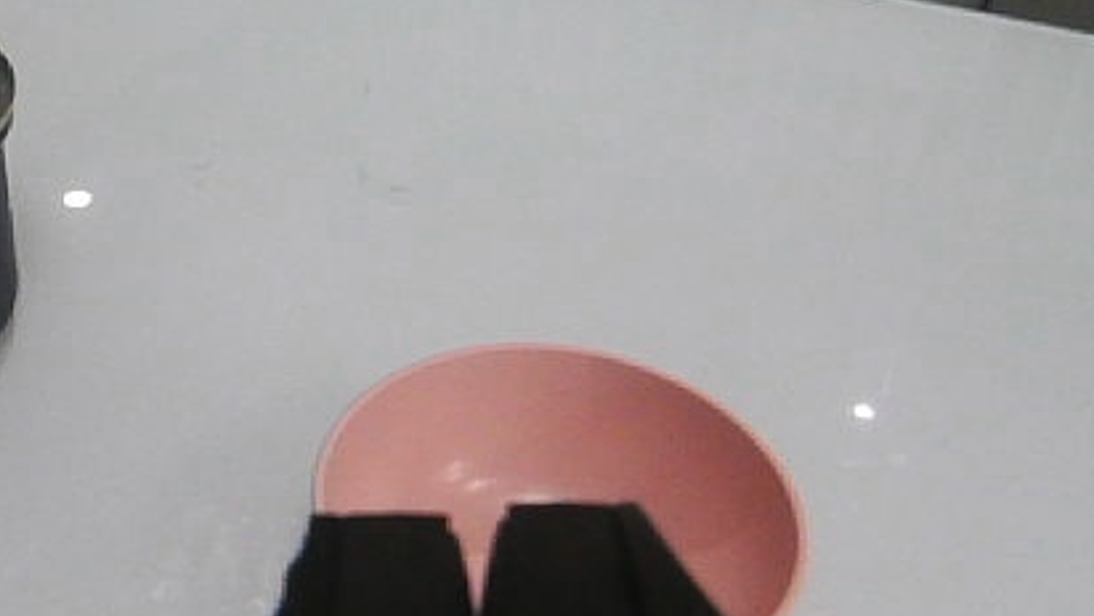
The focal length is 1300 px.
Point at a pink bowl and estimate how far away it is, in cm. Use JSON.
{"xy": [473, 431], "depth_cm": 40.8}
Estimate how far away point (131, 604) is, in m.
0.385
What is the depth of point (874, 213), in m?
0.614
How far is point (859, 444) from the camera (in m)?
0.471
